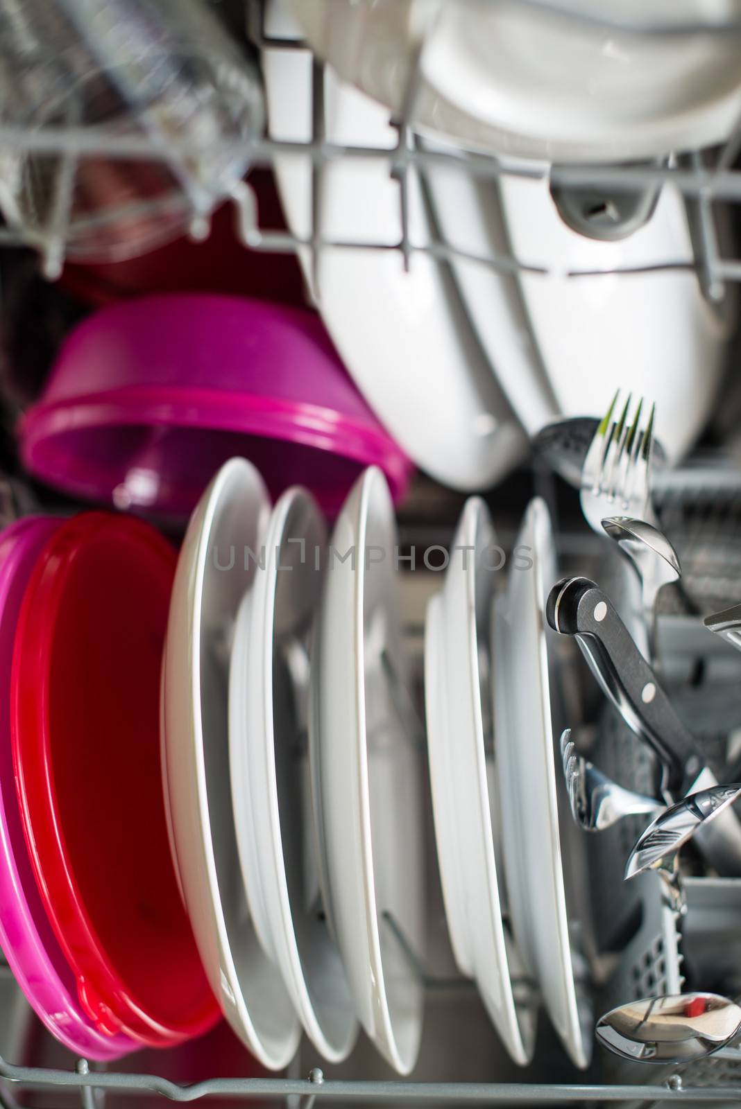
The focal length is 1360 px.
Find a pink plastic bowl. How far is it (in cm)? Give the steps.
Pixel: (203, 407)
Opposite edges: (37, 404), (370, 410)
Size in pixels = √((370 - 37)² + (410 - 404)²) = 333 px
Physical size ≈ 15.3 cm
Distance = focal length · physical size / size in pixels = 1360 · 15.3 / 333 = 62.5 cm
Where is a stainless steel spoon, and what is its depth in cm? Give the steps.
Pixel: (646, 563)
Opposite edges: (630, 517), (655, 657)
Size in pixels = √((655 - 630)² + (657 - 517)²) = 142 px
Physical size ≈ 5.5 cm
Distance = focal length · physical size / size in pixels = 1360 · 5.5 / 142 = 52.7 cm
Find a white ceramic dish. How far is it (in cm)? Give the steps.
Pixel: (211, 769)
Opposite edges: (220, 471), (268, 1066)
Size in pixels = √((268 - 220)² + (1066 - 471)²) = 597 px
Physical size ≈ 23.8 cm
Distance = focal length · physical size / size in pixels = 1360 · 23.8 / 597 = 54.2 cm
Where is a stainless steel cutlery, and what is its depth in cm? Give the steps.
Pixel: (598, 792)
Opposite edges: (561, 760), (651, 814)
Size in pixels = √((651 - 561)² + (814 - 760)²) = 105 px
Physical size ≈ 4.0 cm
Distance = focal length · physical size / size in pixels = 1360 · 4.0 / 105 = 51.8 cm
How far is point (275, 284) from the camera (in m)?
0.71
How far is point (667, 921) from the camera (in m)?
0.53
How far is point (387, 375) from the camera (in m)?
0.63
